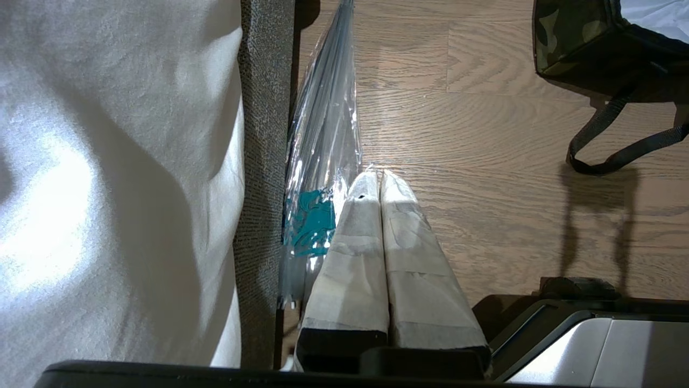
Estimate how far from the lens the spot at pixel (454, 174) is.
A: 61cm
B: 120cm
A
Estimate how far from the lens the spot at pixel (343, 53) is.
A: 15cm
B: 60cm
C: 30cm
B
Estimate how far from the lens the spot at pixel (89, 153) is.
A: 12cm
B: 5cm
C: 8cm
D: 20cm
A
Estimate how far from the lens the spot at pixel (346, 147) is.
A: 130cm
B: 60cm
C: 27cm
B
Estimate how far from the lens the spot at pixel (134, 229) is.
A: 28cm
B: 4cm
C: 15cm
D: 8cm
C
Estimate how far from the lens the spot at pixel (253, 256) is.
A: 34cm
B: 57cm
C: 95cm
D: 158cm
A
